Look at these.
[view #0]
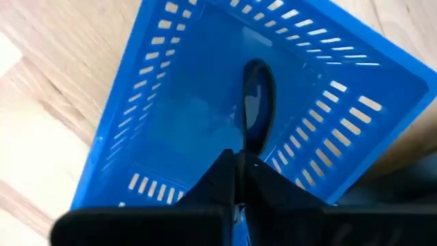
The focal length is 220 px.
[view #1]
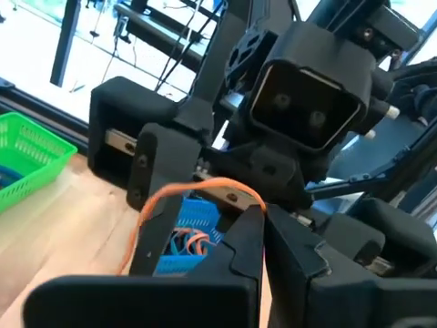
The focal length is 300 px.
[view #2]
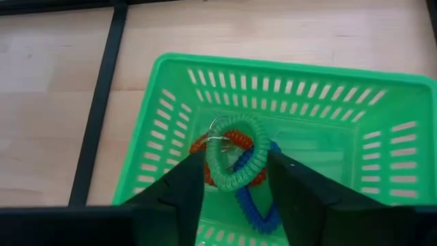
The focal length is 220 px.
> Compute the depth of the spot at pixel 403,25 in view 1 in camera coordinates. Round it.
The camera is 0.15 m from the spot at pixel 403,25 in view 1.
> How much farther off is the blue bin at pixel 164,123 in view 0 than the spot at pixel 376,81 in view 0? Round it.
The gap is 0.05 m.
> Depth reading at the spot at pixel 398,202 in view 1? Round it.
Maybe 0.51 m.
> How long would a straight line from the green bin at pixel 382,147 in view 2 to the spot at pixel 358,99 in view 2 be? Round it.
Around 0.03 m, point to point.
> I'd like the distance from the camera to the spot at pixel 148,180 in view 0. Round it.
Looks like 0.16 m.
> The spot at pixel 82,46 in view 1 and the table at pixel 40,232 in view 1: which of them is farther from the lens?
The spot at pixel 82,46 in view 1 sits farther back.
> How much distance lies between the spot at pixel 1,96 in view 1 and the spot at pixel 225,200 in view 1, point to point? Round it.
About 0.57 m, straight-line.
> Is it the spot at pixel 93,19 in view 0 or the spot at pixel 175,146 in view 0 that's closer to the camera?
The spot at pixel 93,19 in view 0, I think.
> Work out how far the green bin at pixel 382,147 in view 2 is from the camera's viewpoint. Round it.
About 0.13 m from the camera.
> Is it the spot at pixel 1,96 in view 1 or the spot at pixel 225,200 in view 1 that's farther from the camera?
The spot at pixel 1,96 in view 1 is more distant.
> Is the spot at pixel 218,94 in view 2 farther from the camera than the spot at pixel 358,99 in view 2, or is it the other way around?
That's the spot at pixel 218,94 in view 2.
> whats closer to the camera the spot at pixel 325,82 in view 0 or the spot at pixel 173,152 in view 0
The spot at pixel 325,82 in view 0, I think.
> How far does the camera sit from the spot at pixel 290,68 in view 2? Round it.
It's 0.12 m away.
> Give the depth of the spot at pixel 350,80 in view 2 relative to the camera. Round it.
Approximately 0.12 m.
